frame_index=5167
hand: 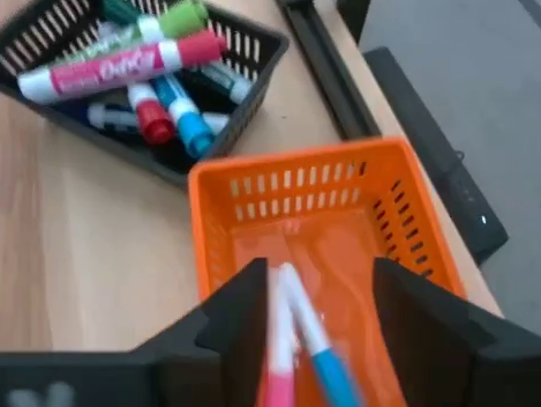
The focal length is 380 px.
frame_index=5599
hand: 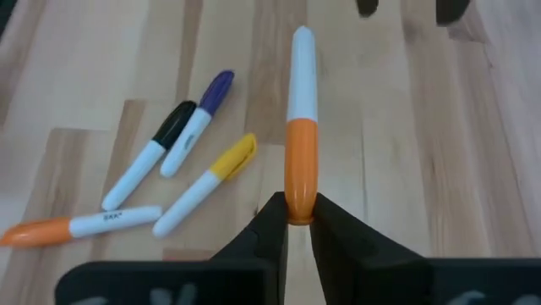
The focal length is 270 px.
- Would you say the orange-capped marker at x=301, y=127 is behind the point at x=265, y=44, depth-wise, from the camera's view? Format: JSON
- {"result": false}
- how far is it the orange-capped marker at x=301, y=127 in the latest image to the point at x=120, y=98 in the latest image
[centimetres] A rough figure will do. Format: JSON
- {"result_cm": 16}
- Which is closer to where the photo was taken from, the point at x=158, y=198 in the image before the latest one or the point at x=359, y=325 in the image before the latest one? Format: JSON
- {"result": "point at x=359, y=325 in the image before the latest one"}
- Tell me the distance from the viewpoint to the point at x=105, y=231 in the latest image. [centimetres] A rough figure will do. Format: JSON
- {"result_cm": 17}
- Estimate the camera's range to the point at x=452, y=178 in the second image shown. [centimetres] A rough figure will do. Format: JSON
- {"result_cm": 20}
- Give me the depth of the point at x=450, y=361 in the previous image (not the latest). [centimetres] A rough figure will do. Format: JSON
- {"result_cm": 6}
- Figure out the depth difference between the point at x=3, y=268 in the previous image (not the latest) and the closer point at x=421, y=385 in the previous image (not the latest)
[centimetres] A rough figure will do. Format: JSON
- {"result_cm": 15}
